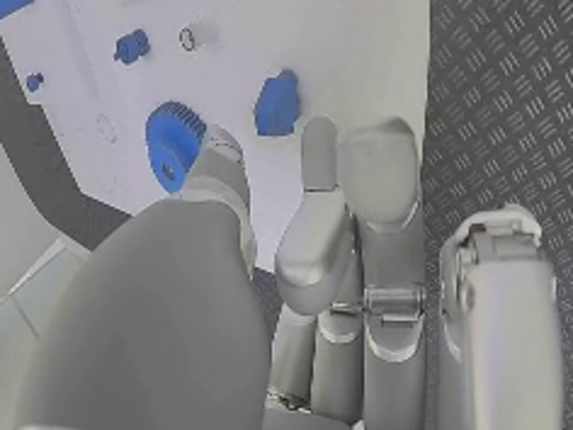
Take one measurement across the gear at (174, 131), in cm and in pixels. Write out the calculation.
Real size ≈ 4.6 cm
Endpoints: (153, 174), (187, 107)
Size in the image = sqrt((187 - 153)^2 + (174 - 107)^2) = 75 px
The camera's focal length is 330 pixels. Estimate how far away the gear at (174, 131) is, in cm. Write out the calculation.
Depth = focal length * real size / size in the image = 330 * 4.6 / 75 = 20.2 cm
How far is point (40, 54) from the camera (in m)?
0.235
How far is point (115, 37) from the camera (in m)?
0.186
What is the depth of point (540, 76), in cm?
8.5
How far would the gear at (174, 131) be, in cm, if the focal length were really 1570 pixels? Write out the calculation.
Depth = focal length * real size / size in the image = 1570 * 4.6 / 75 = 96.3 cm
